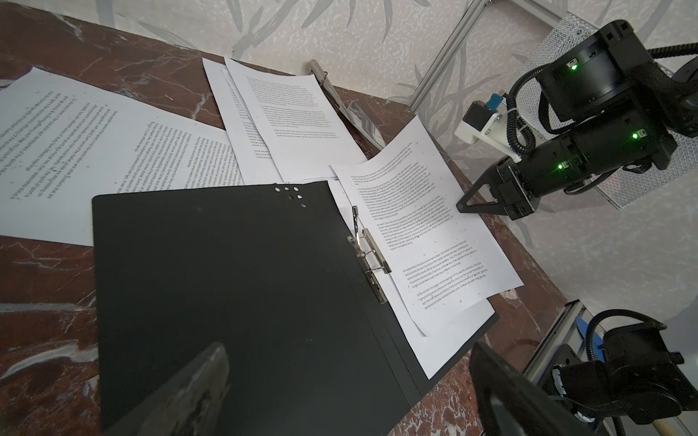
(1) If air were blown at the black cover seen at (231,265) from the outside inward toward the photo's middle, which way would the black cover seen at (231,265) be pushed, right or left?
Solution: right
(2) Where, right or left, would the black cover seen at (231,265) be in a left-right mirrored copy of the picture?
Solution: right
